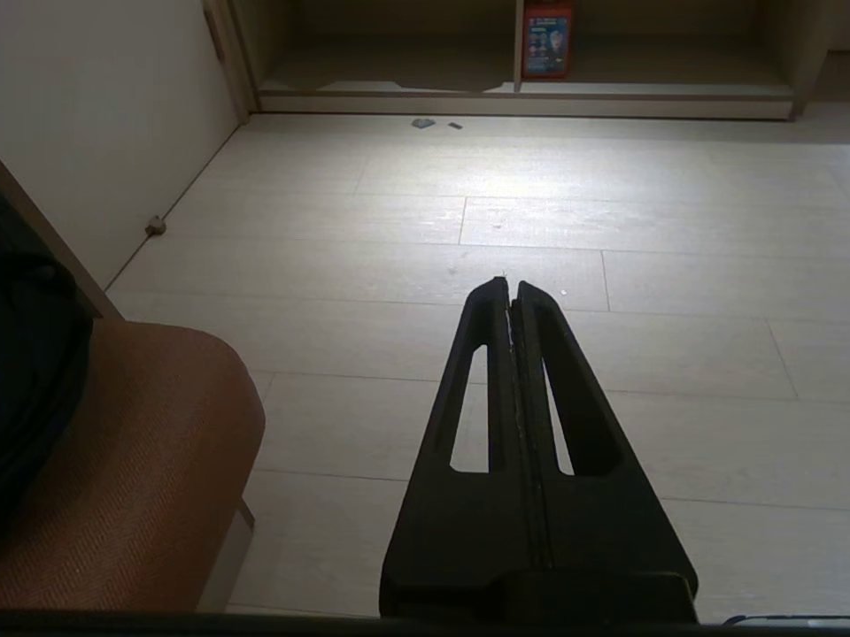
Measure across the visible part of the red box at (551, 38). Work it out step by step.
Physical size: about 13.2 cm
Endpoints: (524, 38), (570, 39)
Size in pixels = sqrt((570 - 524)^2 + (39 - 38)^2) = 46 px
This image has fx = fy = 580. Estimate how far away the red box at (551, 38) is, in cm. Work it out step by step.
Distance from the camera = focal length * physical size / size in pixels = 580 * 13.2 / 46 = 166.4 cm
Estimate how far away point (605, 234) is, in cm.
128.7
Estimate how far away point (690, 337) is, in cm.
106.0
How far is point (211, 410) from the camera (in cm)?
47.3
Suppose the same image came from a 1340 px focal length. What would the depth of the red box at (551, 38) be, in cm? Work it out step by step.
Distance from the camera = focal length * physical size / size in pixels = 1340 * 13.2 / 46 = 384.5 cm
